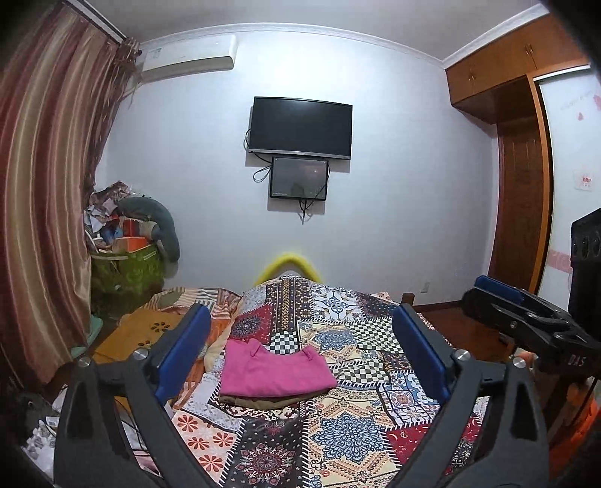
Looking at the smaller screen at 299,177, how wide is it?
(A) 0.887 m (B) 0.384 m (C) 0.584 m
B
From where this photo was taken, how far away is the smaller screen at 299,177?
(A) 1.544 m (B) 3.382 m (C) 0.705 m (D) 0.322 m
A
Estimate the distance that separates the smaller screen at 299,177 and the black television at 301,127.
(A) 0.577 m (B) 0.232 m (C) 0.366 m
C
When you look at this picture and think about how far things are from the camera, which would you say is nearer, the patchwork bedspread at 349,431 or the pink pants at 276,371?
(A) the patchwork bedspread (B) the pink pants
A
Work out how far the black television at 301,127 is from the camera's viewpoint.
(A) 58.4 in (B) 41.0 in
A
